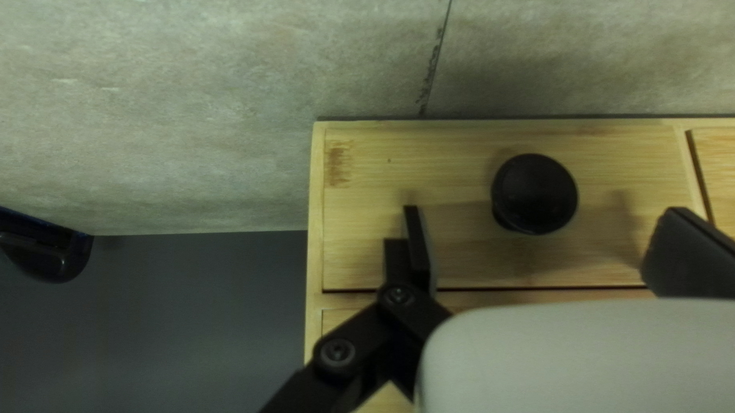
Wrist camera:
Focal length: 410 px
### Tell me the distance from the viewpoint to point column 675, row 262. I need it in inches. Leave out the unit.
5.4

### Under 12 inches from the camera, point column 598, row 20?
yep

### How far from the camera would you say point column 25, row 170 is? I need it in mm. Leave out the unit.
244

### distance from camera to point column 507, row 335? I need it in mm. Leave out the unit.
75

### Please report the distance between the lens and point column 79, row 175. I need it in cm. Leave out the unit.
25.2

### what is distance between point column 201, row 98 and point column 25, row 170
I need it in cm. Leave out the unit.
15.6

